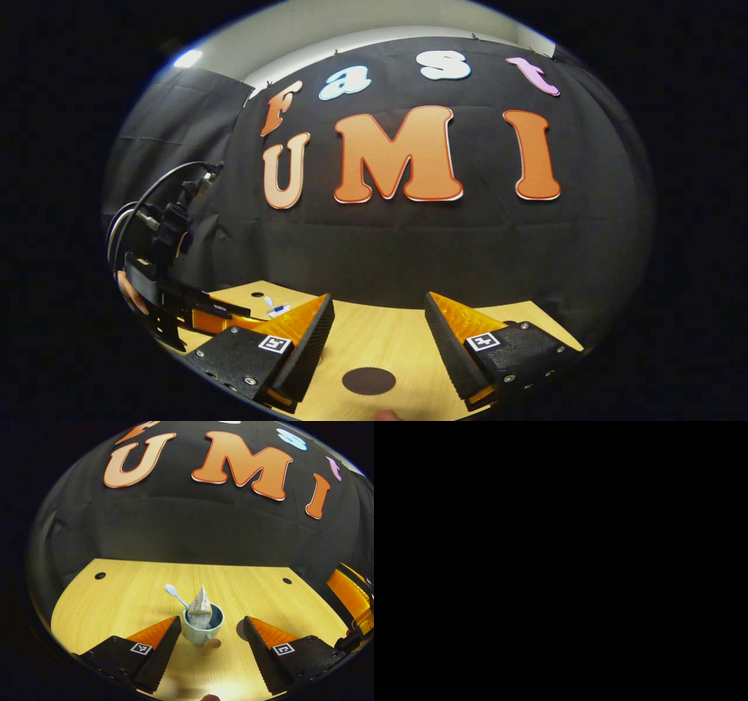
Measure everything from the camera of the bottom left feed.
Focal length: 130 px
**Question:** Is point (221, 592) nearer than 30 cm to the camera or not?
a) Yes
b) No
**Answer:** b

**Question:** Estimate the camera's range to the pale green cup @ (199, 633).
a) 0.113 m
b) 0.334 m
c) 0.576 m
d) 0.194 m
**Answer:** d

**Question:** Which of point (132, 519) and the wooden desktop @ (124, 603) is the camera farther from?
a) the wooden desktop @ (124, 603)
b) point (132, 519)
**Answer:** b

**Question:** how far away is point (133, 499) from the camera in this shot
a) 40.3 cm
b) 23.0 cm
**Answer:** a

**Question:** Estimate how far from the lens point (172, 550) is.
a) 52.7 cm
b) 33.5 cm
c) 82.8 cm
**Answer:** a

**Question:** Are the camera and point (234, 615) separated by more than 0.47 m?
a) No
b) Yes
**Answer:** a

